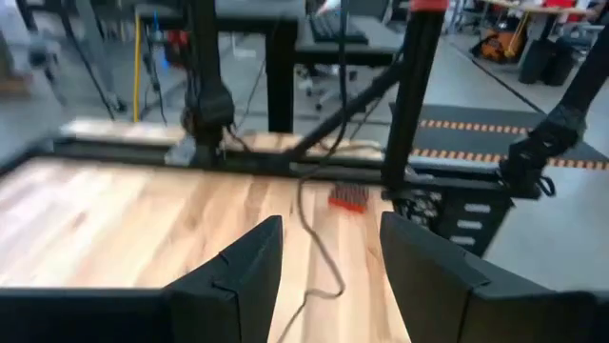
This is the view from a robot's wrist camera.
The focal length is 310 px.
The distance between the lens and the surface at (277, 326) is 36.7 cm.
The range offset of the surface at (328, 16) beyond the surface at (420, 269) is 95.8 cm.
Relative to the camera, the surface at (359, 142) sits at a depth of 72.2 cm.
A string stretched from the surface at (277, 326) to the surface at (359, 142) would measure 46.5 cm.
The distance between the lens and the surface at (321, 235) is 49.0 cm.
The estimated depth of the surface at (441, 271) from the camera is 7.0 cm.
